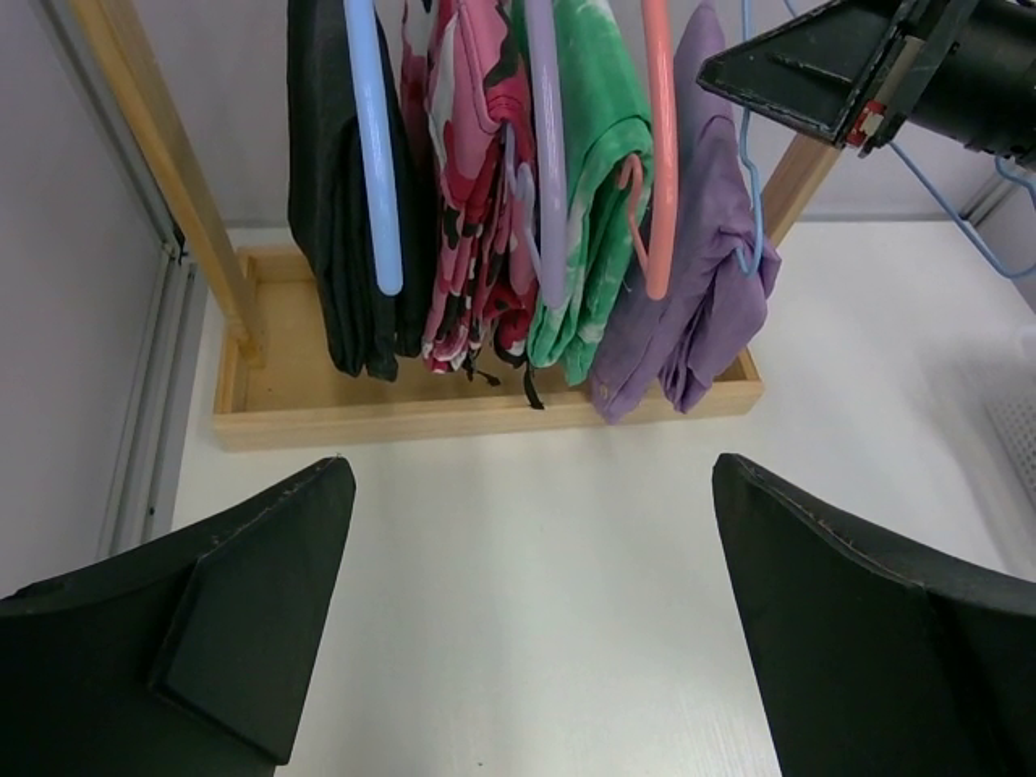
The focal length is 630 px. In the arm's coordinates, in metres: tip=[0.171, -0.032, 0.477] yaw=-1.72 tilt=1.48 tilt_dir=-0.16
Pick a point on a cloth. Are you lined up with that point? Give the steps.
Cloth: at (682, 339)
Spot straight below the gripper: (471, 723)
Offset right in the image: about 0.149 m
Offset up in the image: about 0.253 m
Image right, in the arm's axes = (cos(yaw), sin(yaw)) = (cos(-1.72), sin(-1.72)) = (-0.149, -0.989)
Image up, in the arm's axes = (-sin(yaw), cos(yaw)) = (0.989, -0.149)
Move = offset right * image right + offset up * image up = 0.149 * (-0.149, -0.989) + 0.253 * (0.989, -0.149) = (0.228, -0.185) m
New position = tip + move = (0.171, -0.032) + (0.228, -0.185) = (0.399, -0.217) m
Length of the move = sqrt(0.228^2 + (-0.185)^2) = 0.294 m
Lined up (within 0.02 m)? 0.294 >= 0.02, so no
